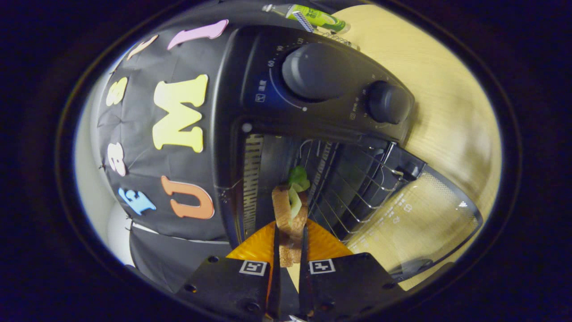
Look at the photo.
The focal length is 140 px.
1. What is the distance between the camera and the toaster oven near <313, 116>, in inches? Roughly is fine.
3
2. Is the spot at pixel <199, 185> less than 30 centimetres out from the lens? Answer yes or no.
No
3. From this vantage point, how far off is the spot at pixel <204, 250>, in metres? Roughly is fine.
0.58
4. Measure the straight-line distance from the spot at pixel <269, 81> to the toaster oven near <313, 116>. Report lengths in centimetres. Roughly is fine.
4
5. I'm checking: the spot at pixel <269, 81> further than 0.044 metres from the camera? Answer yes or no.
Yes
